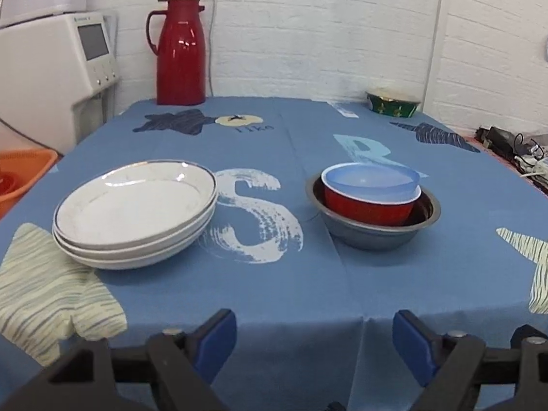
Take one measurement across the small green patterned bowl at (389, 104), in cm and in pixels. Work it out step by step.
Actual span ≈ 13.8 cm
Opposite edges: (367, 98), (415, 111)
Span in the image = √((415 - 367)² + (111 - 98)²) = 50 px
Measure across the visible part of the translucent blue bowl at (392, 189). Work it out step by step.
Actual span ≈ 10.5 cm
Opposite edges: (321, 179), (419, 187)
Span in the image = √((419 - 321)² + (187 - 179)²) = 98 px
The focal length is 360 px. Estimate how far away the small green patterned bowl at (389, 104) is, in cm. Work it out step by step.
Depth = focal length · actual span / span in the image = 360 · 13.8 / 50 = 99.4 cm
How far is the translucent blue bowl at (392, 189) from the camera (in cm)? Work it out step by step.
Depth = focal length · actual span / span in the image = 360 · 10.5 / 98 = 38.6 cm
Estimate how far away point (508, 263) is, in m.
0.378
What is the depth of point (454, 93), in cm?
110.2
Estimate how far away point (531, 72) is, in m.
1.095
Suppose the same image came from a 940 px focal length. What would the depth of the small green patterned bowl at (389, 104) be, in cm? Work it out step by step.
Depth = focal length · actual span / span in the image = 940 · 13.8 / 50 = 259.4 cm
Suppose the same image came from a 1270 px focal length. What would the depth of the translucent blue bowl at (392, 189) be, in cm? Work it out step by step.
Depth = focal length · actual span / span in the image = 1270 · 10.5 / 98 = 136.1 cm
